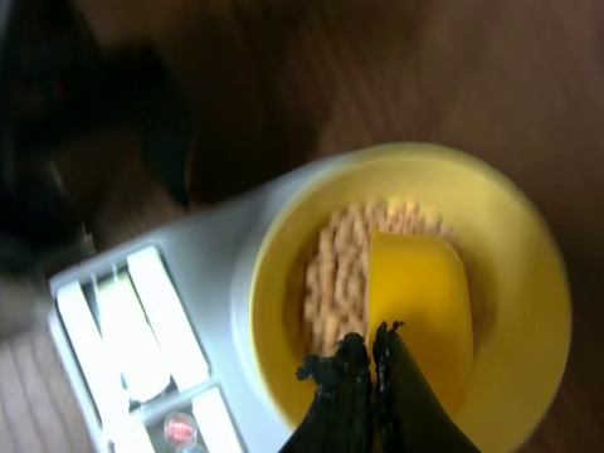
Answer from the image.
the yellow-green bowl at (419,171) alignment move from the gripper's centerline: 24 millimetres to the right; 23 millimetres up.
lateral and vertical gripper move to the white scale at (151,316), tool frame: 98 millimetres to the left; 48 millimetres down.
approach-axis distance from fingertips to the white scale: 84 millimetres.
